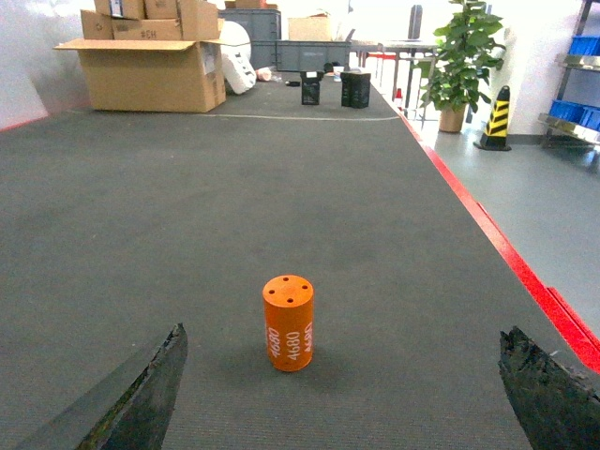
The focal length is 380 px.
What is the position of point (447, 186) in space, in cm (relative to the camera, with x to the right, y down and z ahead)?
(29.5, -9.9, 77.6)

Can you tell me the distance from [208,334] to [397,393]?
19.4cm

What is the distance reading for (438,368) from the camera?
350 mm

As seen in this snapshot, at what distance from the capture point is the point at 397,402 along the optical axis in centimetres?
31.7

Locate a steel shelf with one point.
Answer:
(565, 131)

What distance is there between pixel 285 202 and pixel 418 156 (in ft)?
1.445

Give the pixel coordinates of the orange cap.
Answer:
(288, 323)

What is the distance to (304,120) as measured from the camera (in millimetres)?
1311

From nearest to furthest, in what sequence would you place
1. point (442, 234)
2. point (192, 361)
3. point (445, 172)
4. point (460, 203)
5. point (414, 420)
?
point (414, 420), point (192, 361), point (442, 234), point (460, 203), point (445, 172)

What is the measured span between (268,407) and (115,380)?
0.859 ft

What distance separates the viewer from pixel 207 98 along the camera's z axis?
4.633 feet

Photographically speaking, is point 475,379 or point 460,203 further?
point 460,203

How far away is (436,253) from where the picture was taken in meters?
0.535

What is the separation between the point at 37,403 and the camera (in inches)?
12.31

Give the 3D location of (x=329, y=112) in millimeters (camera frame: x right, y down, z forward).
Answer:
(91, -463, 1433)

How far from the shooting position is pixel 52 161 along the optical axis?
0.900 meters

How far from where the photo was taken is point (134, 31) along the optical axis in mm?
1330

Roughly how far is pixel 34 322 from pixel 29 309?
27 mm

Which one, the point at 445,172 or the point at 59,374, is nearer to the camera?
the point at 59,374
